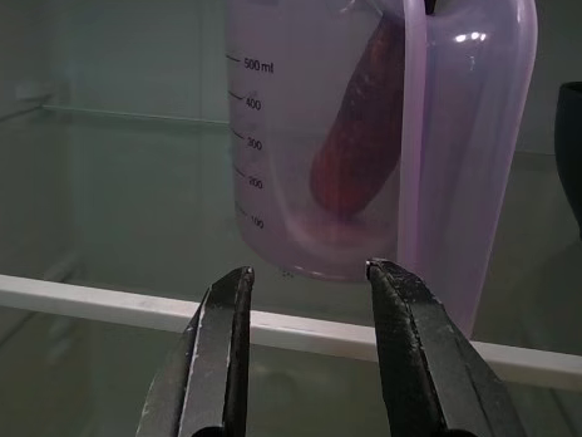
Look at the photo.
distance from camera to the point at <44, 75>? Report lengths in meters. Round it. Maybe 0.40 meters.
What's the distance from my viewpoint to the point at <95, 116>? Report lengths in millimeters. Roughly 424 millimeters.
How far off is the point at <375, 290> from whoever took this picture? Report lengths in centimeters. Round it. The camera is 10 centimeters from the point at <375, 290>.
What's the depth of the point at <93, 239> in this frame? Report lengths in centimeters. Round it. It's 47 centimeters away.
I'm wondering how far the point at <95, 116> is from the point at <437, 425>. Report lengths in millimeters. Approximately 418 millimeters.
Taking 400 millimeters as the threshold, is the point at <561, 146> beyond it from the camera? Nope.
